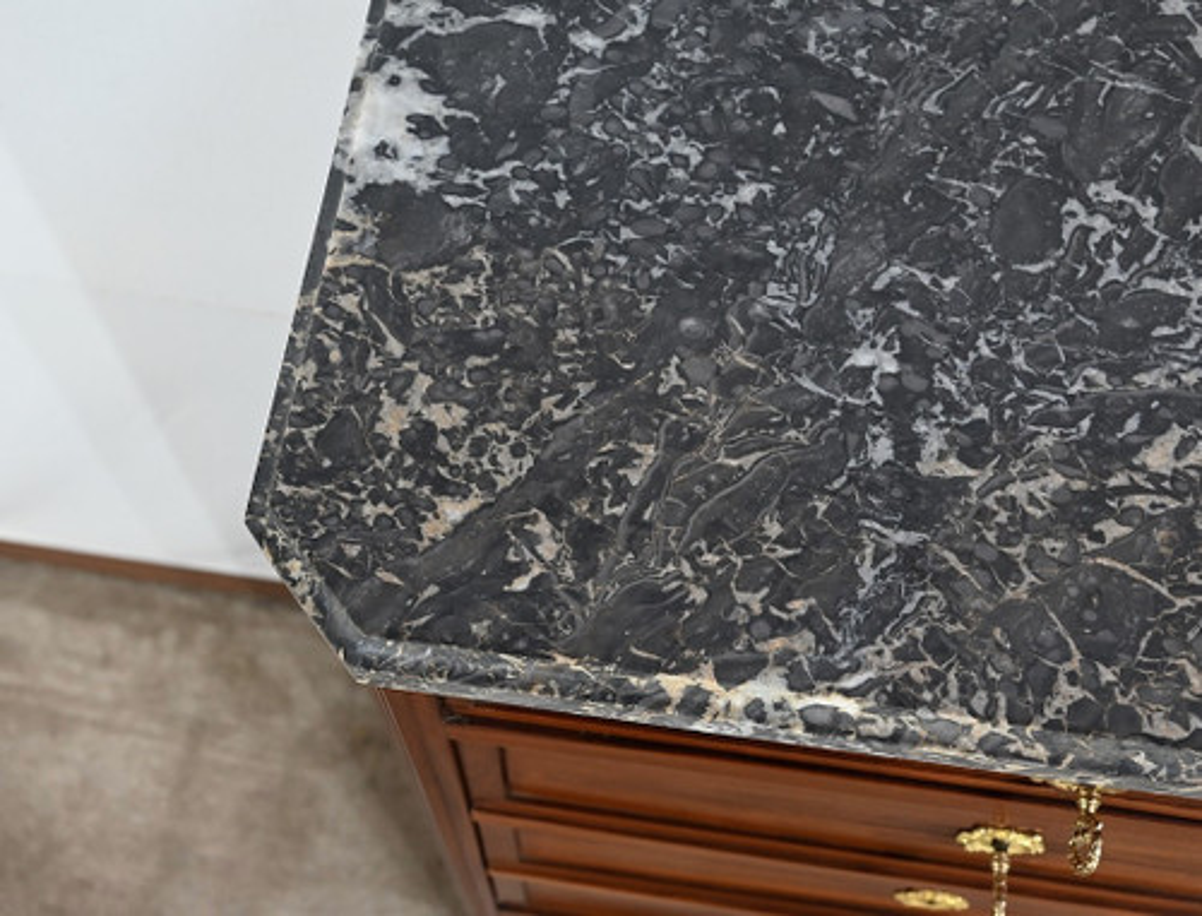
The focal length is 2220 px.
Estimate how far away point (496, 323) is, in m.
1.280
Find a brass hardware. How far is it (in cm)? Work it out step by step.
Position in the image: (1085, 833)
Edges: (1083, 876), (1090, 787)
Span in pixels = sqrt((1090 - 1083)^2 + (876 - 787)^2) = 89 px
Actual span: about 5.4 cm
Distance = focal length * actual span / span in pixels = 2220 * 5.4 / 89 = 134.7 cm
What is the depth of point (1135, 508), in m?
1.226
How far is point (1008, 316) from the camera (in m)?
1.269
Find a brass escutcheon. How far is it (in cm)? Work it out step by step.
Position in the image: (1001, 840)
Edges: (957, 837), (1042, 845)
Span in pixels = sqrt((1042 - 957)^2 + (845 - 837)^2) = 85 px
Actual span: about 5.4 cm
Distance = focal length * actual span / span in pixels = 2220 * 5.4 / 85 = 141.0 cm
